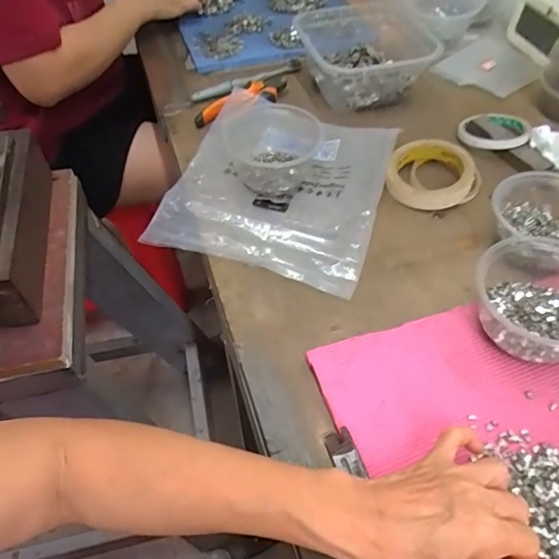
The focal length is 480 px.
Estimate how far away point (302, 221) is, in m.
0.544
